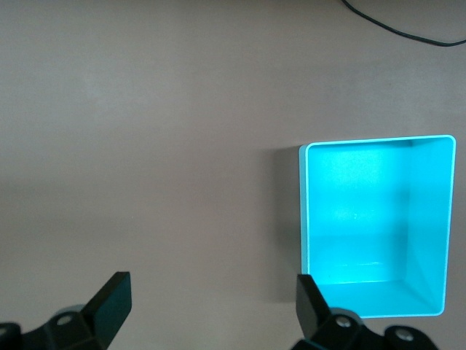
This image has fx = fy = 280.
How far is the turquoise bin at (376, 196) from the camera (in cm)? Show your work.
Actual size ≈ 32.2 cm
Opposite edges: (377, 139), (380, 316)
Size in the image = √((380 - 377)² + (316 - 139)²) = 177 px
Distance = focal length × actual size / size in the image = 280 × 32.2 / 177 = 50.9 cm
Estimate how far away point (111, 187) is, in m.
0.567
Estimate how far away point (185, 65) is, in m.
0.527
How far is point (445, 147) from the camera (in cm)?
45.9
